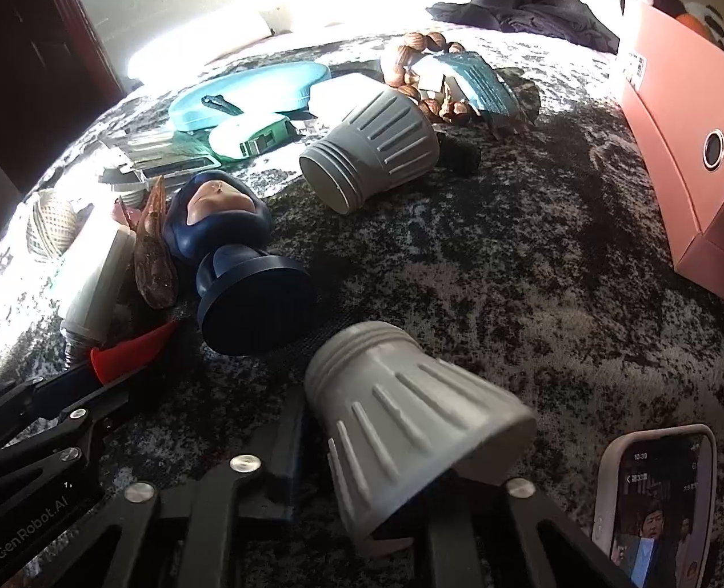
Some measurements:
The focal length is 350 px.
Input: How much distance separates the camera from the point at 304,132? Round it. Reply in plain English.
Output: I'd say 25 cm.
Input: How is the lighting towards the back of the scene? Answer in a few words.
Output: Very bright and overexposed.
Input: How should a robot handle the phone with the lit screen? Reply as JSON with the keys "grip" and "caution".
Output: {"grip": "hold it gently by its side edges", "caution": "avoid pressing on the screen or dropping it"}
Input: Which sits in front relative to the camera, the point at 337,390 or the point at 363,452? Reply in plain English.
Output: The point at 363,452 is closer.
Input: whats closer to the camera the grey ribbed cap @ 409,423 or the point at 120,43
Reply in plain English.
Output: I'd say the grey ribbed cap @ 409,423.
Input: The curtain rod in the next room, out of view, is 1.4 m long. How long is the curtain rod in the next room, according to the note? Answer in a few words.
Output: 1.4 m
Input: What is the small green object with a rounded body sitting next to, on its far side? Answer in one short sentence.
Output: It is next to a light blue, rounded flat object.
